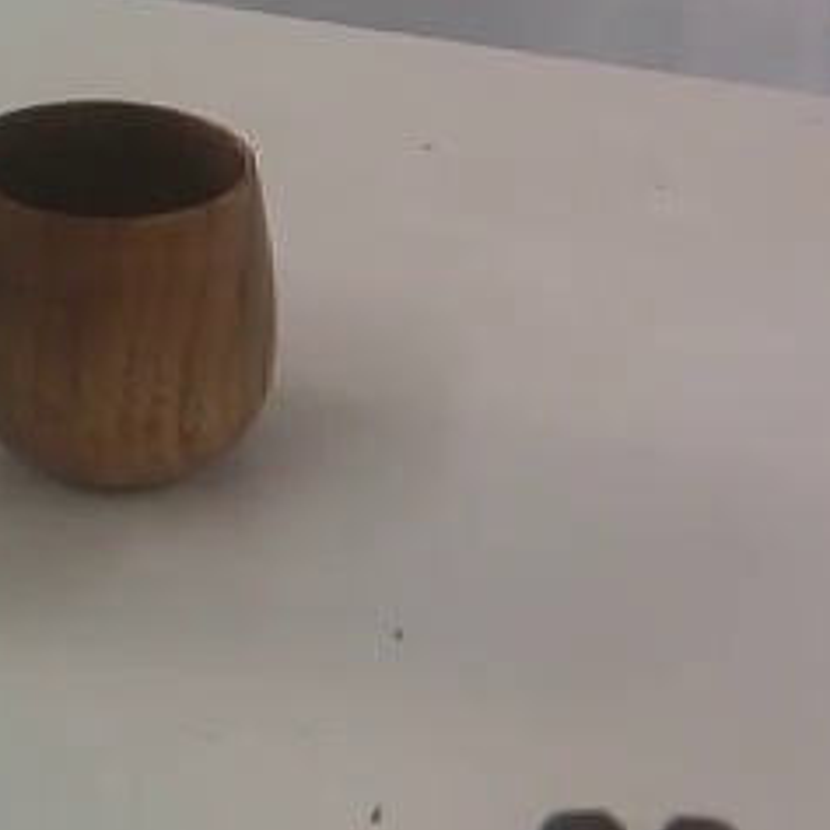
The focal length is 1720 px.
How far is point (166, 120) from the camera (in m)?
0.464
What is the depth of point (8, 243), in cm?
40.9
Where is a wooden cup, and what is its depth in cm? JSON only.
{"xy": [110, 229], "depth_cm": 40.8}
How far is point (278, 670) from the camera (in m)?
0.403
